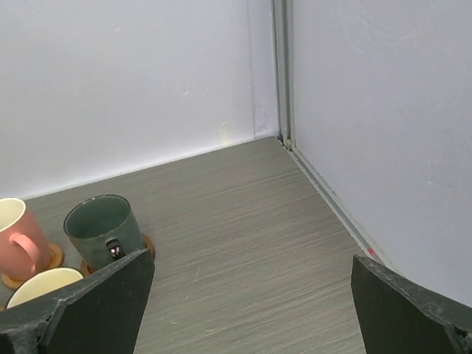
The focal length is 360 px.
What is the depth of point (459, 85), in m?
0.335
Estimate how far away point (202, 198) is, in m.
0.637
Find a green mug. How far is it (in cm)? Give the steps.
Location: (113, 238)
Opposite edges: (73, 243), (133, 215)
Size in the image = √((133 - 73)² + (243 - 215)²) = 66 px
Actual size ≈ 8.1 cm
Depth = focal length · actual size / size in the image = 360 · 8.1 / 66 = 44.2 cm
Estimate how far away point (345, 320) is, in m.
0.435
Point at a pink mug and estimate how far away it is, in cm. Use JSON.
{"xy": [3, 231], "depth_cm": 45.7}
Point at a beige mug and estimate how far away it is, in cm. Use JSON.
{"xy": [49, 280], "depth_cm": 41.5}
